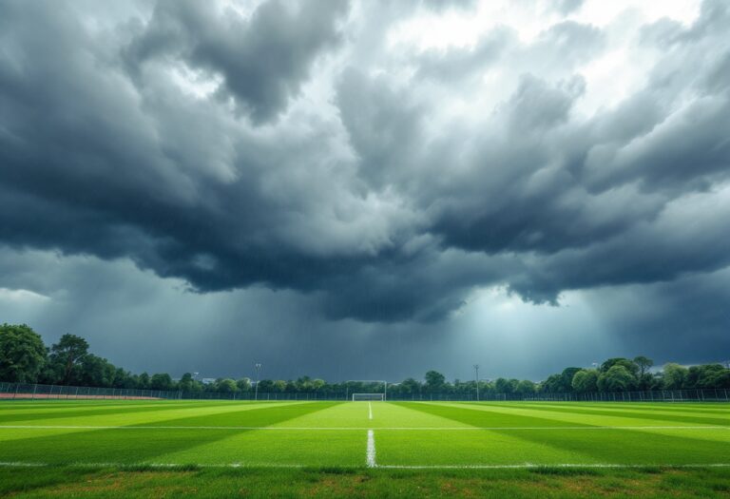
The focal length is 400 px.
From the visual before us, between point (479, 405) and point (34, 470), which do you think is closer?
point (34, 470)

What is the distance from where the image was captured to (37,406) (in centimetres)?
3897

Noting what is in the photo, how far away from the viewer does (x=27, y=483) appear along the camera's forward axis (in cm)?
699

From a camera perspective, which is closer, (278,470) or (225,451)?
(278,470)

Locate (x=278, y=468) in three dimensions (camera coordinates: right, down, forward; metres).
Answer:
(-1.80, 4.51, 8.22)

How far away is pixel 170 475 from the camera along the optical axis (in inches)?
302

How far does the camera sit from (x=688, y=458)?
9875mm

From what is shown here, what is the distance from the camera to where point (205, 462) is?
355 inches

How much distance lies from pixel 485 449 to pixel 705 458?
206 inches

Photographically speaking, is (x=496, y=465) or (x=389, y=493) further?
(x=496, y=465)

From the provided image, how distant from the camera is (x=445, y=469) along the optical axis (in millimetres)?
8211

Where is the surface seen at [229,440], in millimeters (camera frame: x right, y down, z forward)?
(-4361, 6151, 12812)

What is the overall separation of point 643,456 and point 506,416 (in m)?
16.8

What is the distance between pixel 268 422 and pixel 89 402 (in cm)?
4972

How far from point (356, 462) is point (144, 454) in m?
5.48

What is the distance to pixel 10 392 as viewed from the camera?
203 feet

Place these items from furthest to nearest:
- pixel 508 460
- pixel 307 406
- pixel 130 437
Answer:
pixel 307 406 → pixel 130 437 → pixel 508 460

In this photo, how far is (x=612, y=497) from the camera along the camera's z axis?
21.4ft

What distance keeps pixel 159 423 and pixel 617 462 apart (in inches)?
758

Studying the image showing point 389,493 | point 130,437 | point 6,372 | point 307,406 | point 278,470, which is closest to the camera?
point 389,493

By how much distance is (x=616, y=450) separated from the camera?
11250mm

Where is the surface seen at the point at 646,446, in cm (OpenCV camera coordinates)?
(851, 594, 1202)

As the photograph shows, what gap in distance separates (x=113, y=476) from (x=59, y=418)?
64.3 feet
